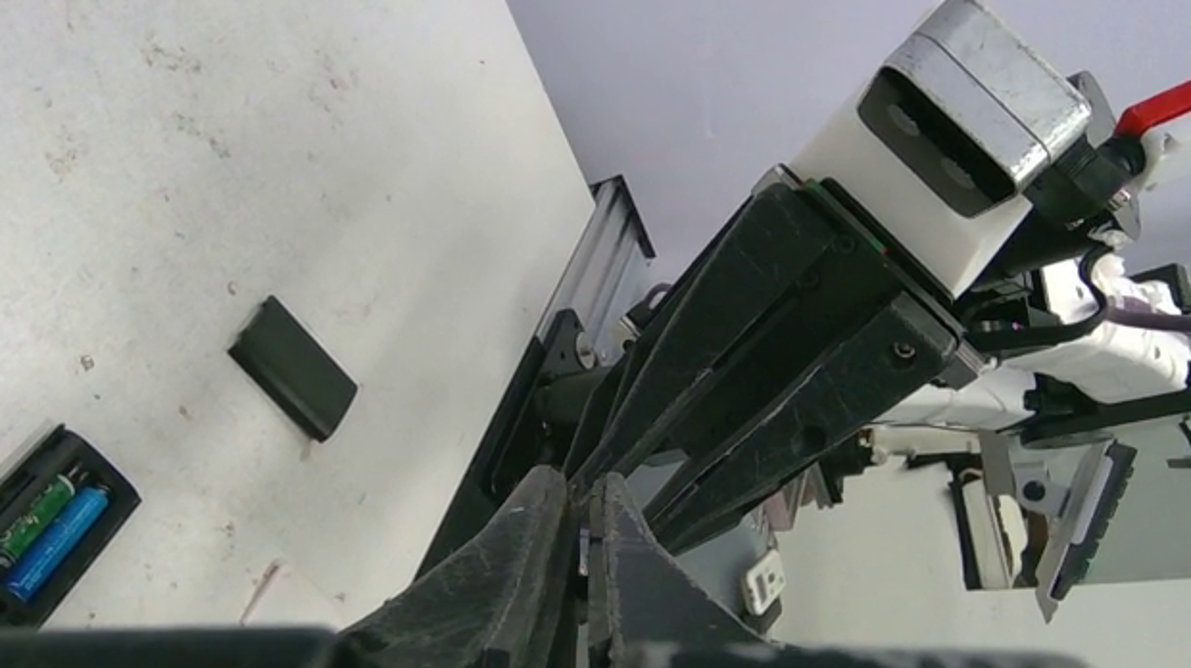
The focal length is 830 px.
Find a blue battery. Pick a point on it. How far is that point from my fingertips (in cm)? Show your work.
Where the fingertips would meet: pixel (581, 486), depth ≈ 14.9 cm
Blue battery: pixel (52, 546), depth ≈ 26.6 cm
Ahead = object depth - fingertip depth = 26.6 - 14.9 = 11.7 cm
Right of the fingertips ≈ -17.5 cm
Down from the fingertips ≈ 3.3 cm
Distance = sqrt(ahead^2 + right^2 + down^2) = sqrt(11.7^2 + (-17.5)^2 + 3.3^2) = 21.3 cm
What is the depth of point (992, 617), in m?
2.693
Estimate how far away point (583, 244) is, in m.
0.711
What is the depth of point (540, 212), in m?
0.654
